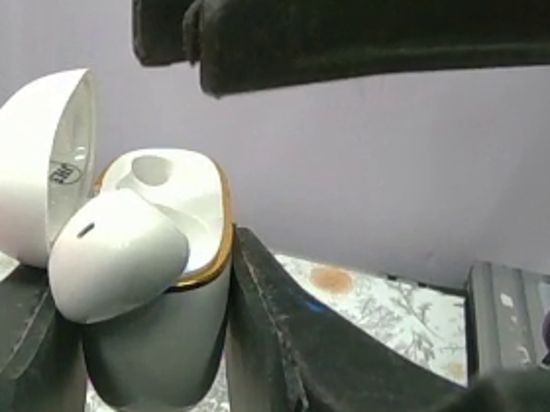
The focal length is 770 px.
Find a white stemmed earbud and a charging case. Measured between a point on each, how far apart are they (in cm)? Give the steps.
White stemmed earbud: pixel (116, 256), depth ≈ 10.5 cm
Charging case: pixel (152, 356), depth ≈ 11.4 cm
Gap in the image plane ≈ 1.7 cm
Depth gap = 11.4 − 10.5 = 0.9 cm
Distance = √(gap in the image plane² + depth gap²) = √(1.7² + 0.9²) = 1.9 cm
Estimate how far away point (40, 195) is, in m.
0.103
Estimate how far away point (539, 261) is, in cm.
74.8
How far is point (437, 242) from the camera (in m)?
0.769
